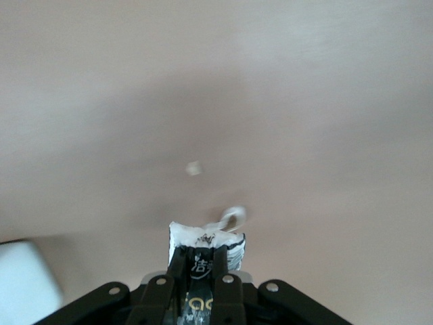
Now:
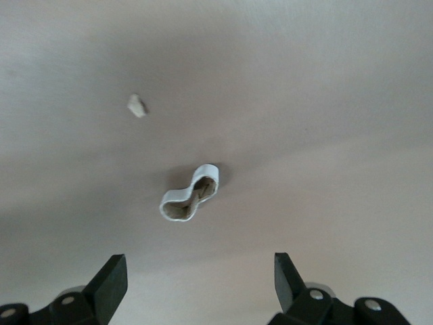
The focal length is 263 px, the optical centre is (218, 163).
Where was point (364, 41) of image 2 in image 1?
[332, 135]
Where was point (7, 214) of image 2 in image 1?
[94, 232]
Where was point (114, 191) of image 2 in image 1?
[169, 219]
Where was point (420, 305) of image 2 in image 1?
out of view
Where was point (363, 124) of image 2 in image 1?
[336, 183]
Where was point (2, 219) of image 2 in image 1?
[90, 235]
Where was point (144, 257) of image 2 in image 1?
hidden
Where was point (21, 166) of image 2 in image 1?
[113, 199]
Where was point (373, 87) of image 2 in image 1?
[340, 160]
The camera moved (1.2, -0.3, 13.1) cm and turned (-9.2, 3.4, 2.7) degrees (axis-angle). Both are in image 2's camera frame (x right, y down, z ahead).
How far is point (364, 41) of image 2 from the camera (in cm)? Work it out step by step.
Match in image 1: (332, 135)
Lens distortion: small
Corrected for the turn = (332, 135) rotated by (9.2, -3.4, -2.7) degrees = (315, 87)
Shift in x = 315 − 364 = -49 px
Pixels from centre = 315 − 218 = 97 px
Depth = (focal length × move right − pixels from centre × move ahead) / shift = (263 × 1.2 − 97 × 13.1) / (-49) = (315.6 − 1270.7) / (-49) = -955.1 / (-49) = 19.5 cm
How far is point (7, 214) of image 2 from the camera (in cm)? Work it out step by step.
Match in image 1: (94, 232)
Lens distortion: small
Corrected for the turn = (94, 232) rotated by (9.2, -3.4, -2.7) degrees = (81, 196)
Shift in x = 81 − 7 = 74 px
Pixels from centre = 81 − 218 = -137 px
Depth = (focal length × move right − pixels from centre × move ahead) / shift = (263 × 1.2 − (-137) × 13.1) / 74 = (315.6 − (-1794.7)) / 74 = 2110.3 / 74 = 28.5 cm
